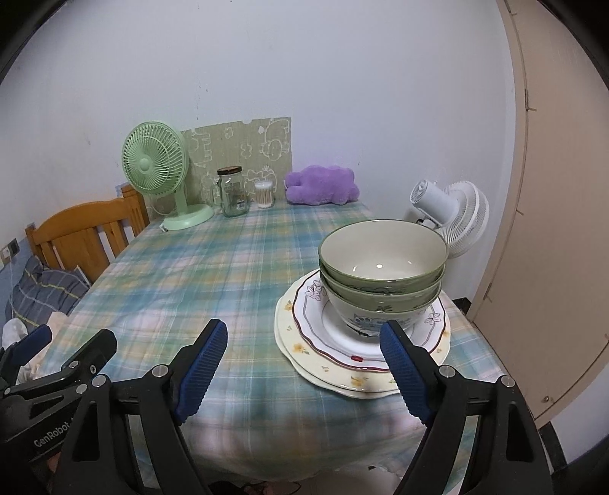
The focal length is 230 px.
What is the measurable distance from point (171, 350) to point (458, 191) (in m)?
0.90

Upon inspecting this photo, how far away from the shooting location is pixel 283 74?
56.2 cm

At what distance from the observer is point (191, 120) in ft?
1.98

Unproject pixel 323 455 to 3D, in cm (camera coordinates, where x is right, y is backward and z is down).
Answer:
(1.9, -15.7, 17.6)

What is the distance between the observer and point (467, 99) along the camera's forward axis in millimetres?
601

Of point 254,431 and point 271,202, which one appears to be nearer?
point 254,431

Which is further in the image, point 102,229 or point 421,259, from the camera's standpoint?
point 102,229

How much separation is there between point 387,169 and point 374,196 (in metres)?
0.11

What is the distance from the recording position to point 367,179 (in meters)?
0.78

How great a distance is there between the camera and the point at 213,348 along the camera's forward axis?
92mm

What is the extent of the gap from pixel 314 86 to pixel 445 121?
0.52 m

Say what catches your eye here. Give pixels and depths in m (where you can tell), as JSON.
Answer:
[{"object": "white fan", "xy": [449, 213], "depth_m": 0.647}, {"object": "cotton-swab pot", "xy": [265, 194], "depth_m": 0.689}, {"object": "green fan", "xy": [156, 171], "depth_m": 0.478}, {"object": "glass jar", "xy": [232, 192]}, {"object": "purple plush", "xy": [322, 185], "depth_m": 0.682}, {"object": "plaid cloth", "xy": [213, 274], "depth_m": 0.409}]

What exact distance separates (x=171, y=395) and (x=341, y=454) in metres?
0.18

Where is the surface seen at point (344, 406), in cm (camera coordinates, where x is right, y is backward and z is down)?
(4.2, -20.2, 14.7)

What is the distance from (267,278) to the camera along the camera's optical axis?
395 mm

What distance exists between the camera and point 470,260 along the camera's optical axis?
103.2 centimetres

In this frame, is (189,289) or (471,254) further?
(471,254)

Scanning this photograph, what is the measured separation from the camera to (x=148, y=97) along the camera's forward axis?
0.52 metres
